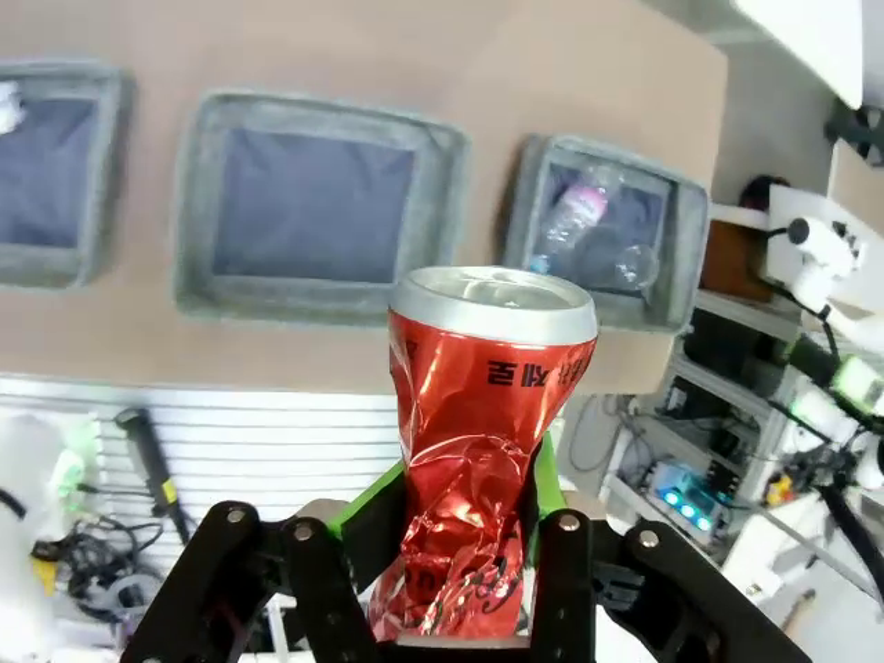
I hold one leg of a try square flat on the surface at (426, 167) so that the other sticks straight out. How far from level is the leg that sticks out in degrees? 64
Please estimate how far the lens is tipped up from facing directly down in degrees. 27
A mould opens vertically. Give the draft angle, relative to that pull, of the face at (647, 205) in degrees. 84
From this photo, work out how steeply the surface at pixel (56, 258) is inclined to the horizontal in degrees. 29
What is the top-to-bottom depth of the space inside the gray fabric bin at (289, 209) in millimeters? 63
